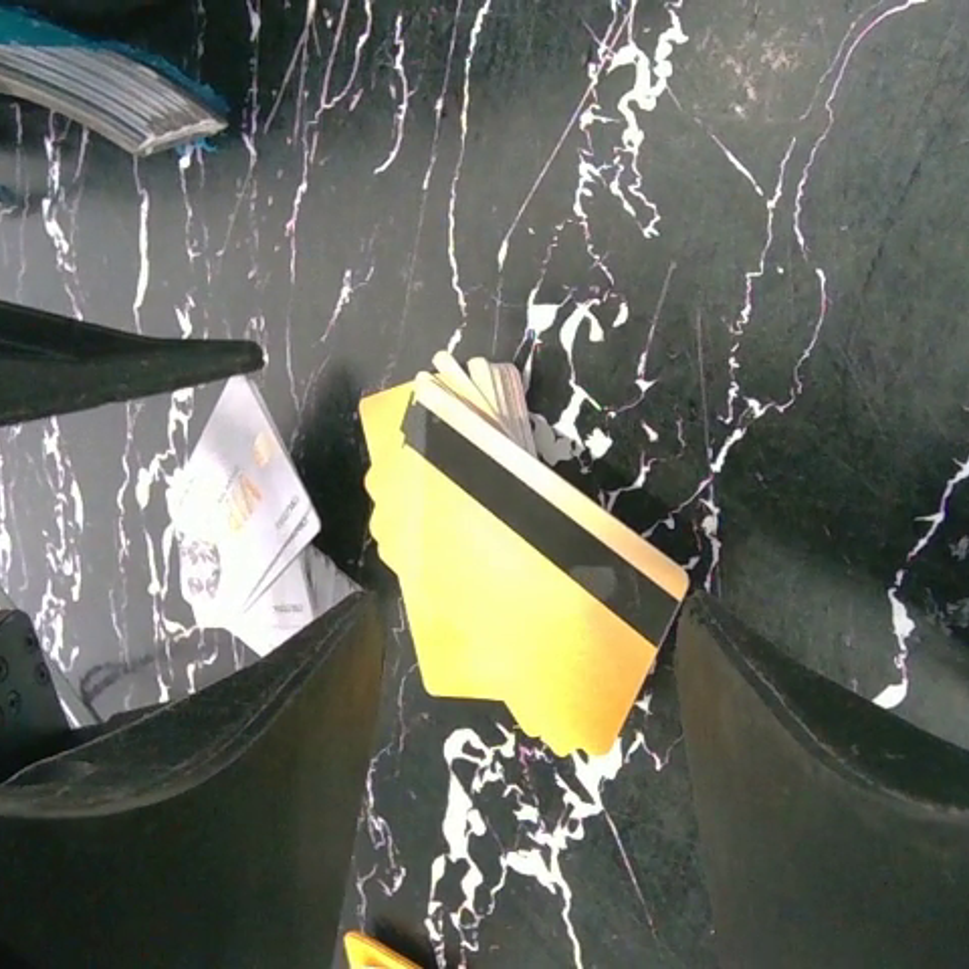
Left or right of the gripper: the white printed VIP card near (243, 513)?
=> left
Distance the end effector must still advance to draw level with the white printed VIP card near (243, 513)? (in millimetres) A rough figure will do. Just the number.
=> 101
